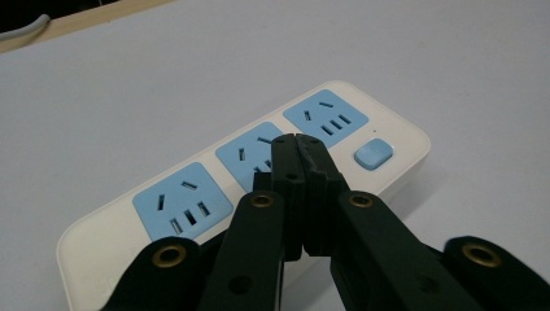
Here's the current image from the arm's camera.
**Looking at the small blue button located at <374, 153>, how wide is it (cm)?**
around 1.2 centimeters

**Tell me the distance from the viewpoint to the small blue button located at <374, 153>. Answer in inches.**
around 5.2 inches

